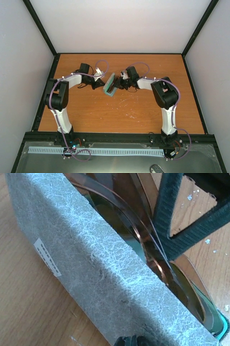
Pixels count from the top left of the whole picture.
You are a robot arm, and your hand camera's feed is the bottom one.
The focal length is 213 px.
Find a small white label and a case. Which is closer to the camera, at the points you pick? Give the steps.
Small white label: pixel (47, 257), depth ≈ 13.7 cm
Case: pixel (103, 277), depth ≈ 9.1 cm
Comparison: 9.1 < 13.7
Closer to the camera: case
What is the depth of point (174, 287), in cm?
11.8
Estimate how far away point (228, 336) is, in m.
0.173
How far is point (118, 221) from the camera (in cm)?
12.1
